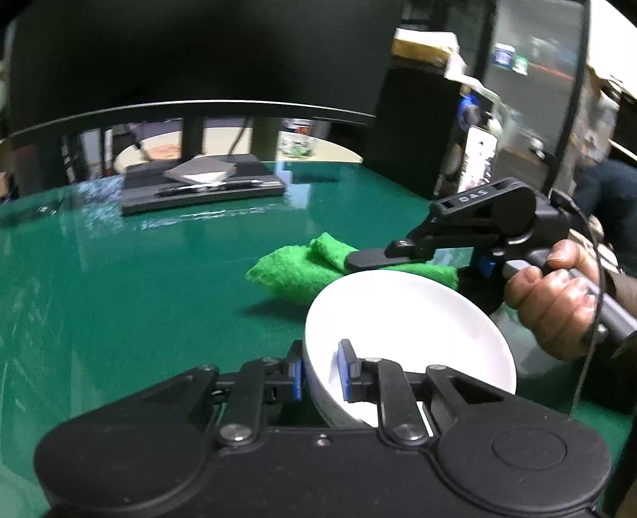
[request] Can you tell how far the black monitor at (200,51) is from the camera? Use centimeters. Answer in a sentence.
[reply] The black monitor at (200,51) is at a depth of 23.8 centimeters.
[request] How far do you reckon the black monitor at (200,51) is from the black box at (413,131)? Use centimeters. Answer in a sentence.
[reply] The Euclidean distance from the black monitor at (200,51) to the black box at (413,131) measures 38.3 centimeters.
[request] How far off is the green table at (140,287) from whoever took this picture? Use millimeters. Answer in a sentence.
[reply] From the viewpoint of this photo, the green table at (140,287) is 198 millimeters away.
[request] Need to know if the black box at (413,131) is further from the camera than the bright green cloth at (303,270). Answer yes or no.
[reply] yes
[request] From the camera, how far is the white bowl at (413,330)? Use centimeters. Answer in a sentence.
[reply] The range from the camera to the white bowl at (413,330) is 16.8 centimeters.
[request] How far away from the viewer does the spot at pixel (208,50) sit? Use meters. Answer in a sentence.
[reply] Measured from the camera, the spot at pixel (208,50) is 0.242 meters away.
